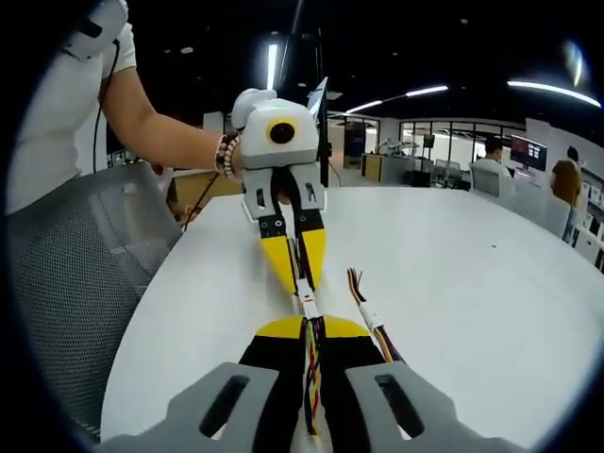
Using depth, how far is the joint @ [306, 301] from the spot at pixel [176, 327]? Answer: About 131 mm.
What depth does the camera see the joint @ [306, 301] at? Answer: About 139 mm.
Distance of the spot at pixel [446, 151] from the lens? Answer: About 4730 mm.
Camera distance of the spot at pixel [147, 200]? Answer: About 269 mm.
What depth does the camera see the spot at pixel [143, 272] at? Answer: About 219 mm.
